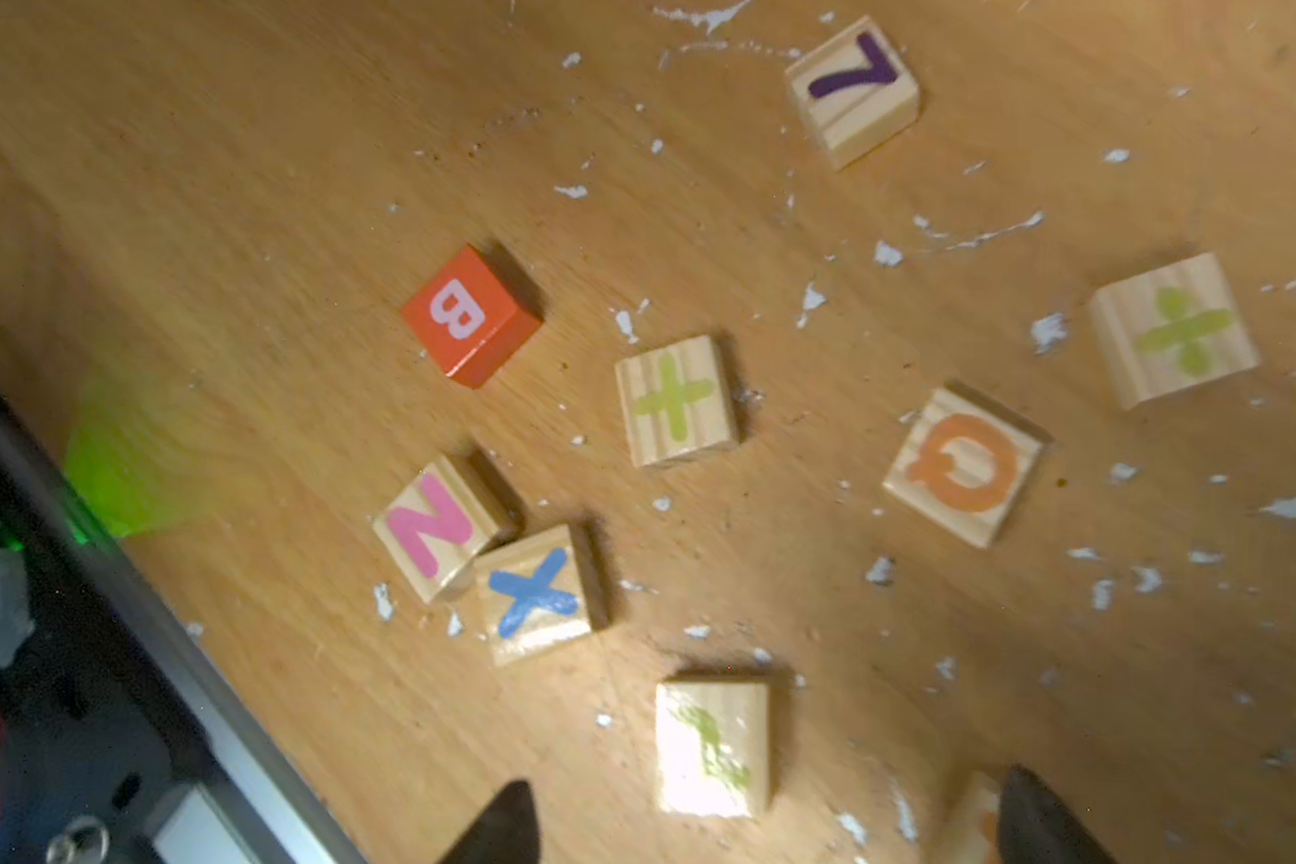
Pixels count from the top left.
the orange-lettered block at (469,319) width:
3.2 centimetres.
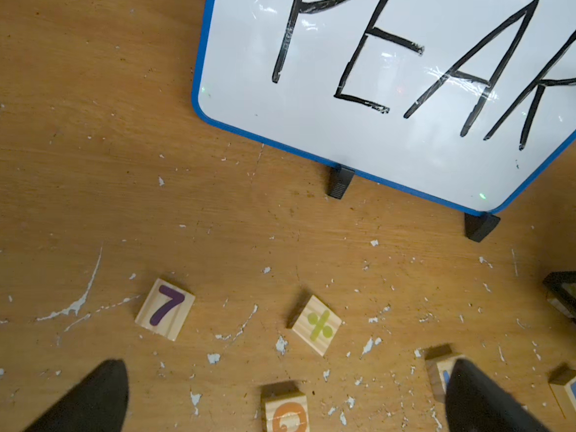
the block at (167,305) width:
2.9 centimetres.
